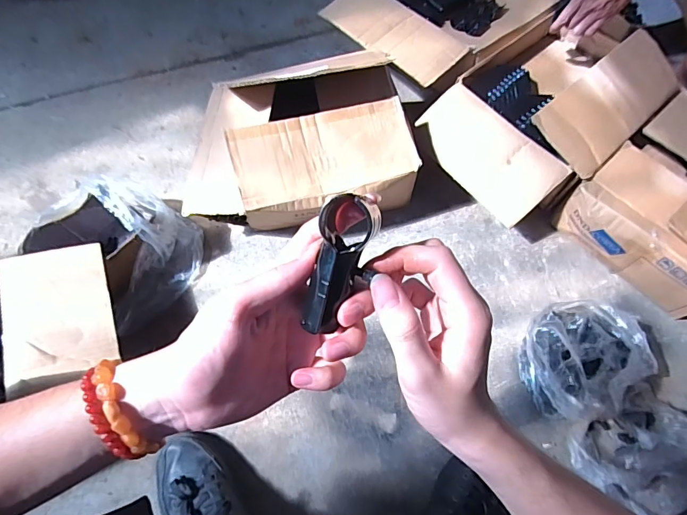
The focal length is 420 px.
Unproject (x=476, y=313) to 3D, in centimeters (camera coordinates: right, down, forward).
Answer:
(7.5, 3.2, 23.8)

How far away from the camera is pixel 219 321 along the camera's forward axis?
0.22 m

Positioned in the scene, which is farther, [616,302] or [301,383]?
[616,302]

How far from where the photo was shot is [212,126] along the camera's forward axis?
77.1 cm

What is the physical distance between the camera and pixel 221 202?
2.311ft

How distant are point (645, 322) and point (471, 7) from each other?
2.558ft

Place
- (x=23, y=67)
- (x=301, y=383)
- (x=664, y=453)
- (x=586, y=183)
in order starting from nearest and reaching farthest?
(x=301, y=383) → (x=664, y=453) → (x=586, y=183) → (x=23, y=67)

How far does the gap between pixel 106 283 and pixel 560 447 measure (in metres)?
0.74

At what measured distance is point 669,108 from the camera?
0.80 meters

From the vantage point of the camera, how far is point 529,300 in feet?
2.45

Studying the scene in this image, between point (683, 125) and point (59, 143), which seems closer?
point (683, 125)

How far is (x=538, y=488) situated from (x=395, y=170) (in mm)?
535

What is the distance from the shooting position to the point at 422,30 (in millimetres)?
863

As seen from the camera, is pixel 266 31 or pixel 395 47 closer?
pixel 395 47

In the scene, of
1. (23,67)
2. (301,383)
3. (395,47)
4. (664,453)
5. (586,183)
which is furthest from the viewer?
(23,67)

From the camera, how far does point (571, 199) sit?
75.4cm

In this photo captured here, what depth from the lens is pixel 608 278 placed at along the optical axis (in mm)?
778

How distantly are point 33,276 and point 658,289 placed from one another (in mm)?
1008

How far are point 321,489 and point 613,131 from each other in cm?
76.4

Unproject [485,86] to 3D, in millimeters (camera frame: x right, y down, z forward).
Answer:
(285, -343, 842)

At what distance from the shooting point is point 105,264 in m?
0.65

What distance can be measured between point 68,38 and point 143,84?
0.907 ft

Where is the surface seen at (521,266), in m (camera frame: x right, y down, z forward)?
(0.329, 0.017, 0.775)
